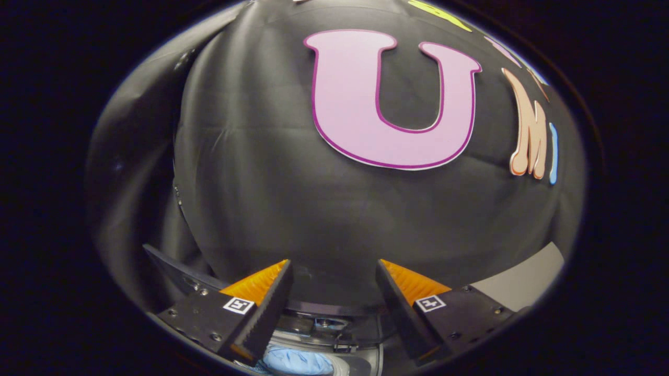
<question>How far away does point (301,147) sit from the point where this was shot? Tell me briefly.</question>
<answer>The z-distance from the camera to point (301,147) is 10 inches.</answer>
<question>depth from camera for the black cloth wall at (292,198)
Use a full sentence.</question>
<answer>The black cloth wall at (292,198) has a depth from the camera of 11 inches.</answer>
<question>How far from the black cloth wall at (292,198) is point (362,186)? Use a full sentence.</question>
<answer>The vector from point (362,186) to the black cloth wall at (292,198) has a length of 5 inches.</answer>
<question>Where along the depth axis is point (452,111), counting from the camera? Use a full sentence.</question>
<answer>From the look of it, point (452,111) is 8 inches from the camera.</answer>
<question>Camera-to-point (233,139) range? Tell me briefly.</question>
<answer>Measured from the camera, point (233,139) is 9 inches away.</answer>
